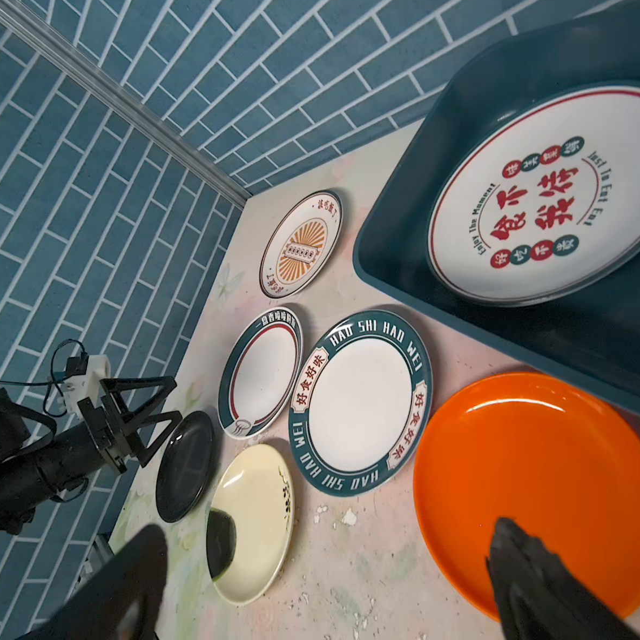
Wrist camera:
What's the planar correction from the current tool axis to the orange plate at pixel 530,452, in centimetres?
14.9 right / 9.8 down

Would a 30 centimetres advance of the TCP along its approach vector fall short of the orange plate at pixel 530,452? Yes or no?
No

